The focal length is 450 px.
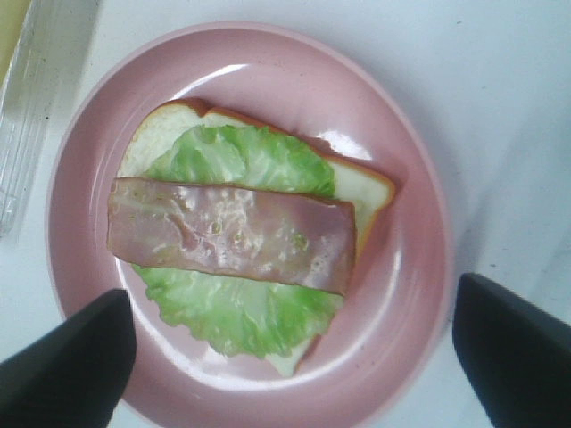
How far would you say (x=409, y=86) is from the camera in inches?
8.31

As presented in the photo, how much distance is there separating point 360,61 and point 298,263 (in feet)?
0.334

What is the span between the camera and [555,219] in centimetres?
20.0

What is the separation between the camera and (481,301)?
0.343 ft

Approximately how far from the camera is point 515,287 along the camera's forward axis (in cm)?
20.8

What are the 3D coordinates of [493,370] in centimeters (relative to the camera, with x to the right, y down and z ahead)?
(4.7, 3.9, 10.1)

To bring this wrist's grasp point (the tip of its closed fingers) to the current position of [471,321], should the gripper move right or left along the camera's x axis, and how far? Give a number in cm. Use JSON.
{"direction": "right", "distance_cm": 4.5}

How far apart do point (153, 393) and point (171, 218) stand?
0.101 m

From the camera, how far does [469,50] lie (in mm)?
201

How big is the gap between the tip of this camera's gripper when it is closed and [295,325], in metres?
0.091

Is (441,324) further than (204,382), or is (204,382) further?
(204,382)

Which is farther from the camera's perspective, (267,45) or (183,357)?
(183,357)

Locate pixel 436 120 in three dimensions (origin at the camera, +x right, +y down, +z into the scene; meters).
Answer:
(0.070, -0.036, 0.209)

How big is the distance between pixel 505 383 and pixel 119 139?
0.214 m

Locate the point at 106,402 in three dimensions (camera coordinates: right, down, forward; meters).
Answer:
(-0.041, 0.047, 0.104)

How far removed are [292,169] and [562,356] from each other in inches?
5.39

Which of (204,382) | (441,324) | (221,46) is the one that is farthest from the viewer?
(204,382)

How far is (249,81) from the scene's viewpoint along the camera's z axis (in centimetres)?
22.7

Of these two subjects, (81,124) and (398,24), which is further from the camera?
(81,124)

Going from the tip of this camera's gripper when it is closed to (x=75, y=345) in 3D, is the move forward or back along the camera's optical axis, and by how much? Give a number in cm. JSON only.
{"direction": "back", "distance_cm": 3.0}

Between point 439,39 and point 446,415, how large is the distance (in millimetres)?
181

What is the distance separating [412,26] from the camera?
20.8 cm

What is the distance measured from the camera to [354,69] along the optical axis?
0.187 meters

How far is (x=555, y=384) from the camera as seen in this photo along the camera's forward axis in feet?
0.261

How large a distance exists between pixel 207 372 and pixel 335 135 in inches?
5.89

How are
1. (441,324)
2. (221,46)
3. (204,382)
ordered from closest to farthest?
(441,324), (221,46), (204,382)

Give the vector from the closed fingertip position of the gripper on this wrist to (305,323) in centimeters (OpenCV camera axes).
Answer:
(0.9, 2.6, 8.5)
